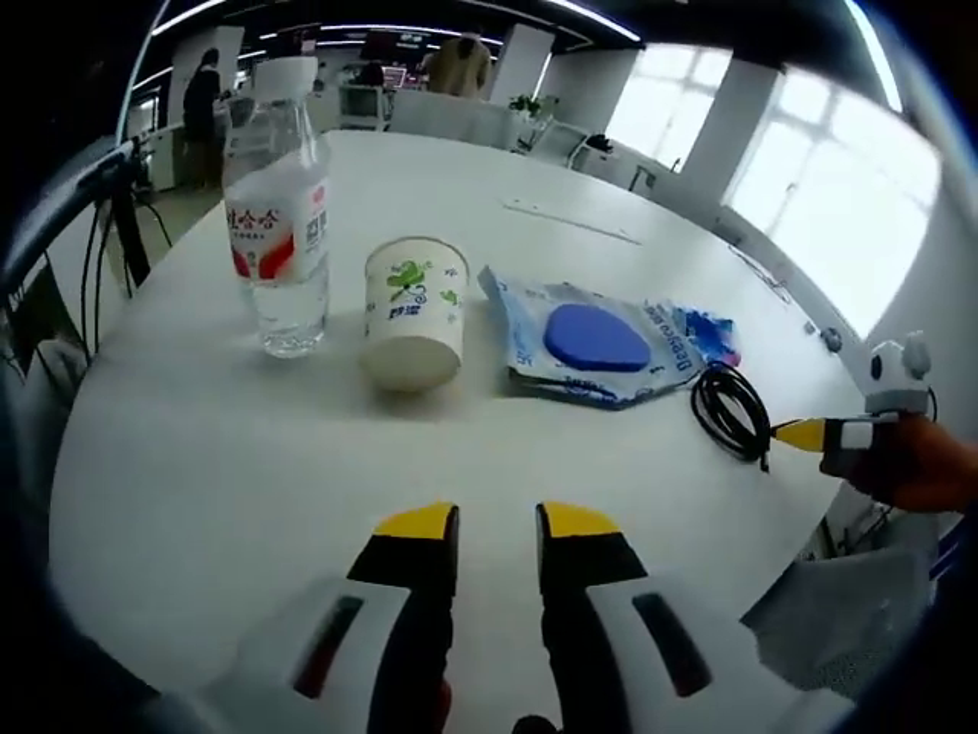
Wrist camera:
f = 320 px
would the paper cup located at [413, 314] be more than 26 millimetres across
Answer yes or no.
yes
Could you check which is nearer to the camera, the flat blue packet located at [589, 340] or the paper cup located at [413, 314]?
the paper cup
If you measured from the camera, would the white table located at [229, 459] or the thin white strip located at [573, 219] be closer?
the white table
